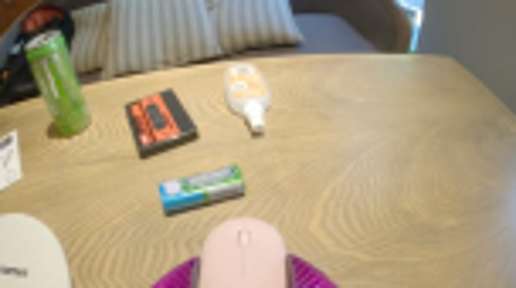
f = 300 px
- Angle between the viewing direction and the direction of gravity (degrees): 48°
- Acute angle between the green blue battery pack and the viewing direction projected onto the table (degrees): 72°
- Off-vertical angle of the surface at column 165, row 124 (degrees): 89°
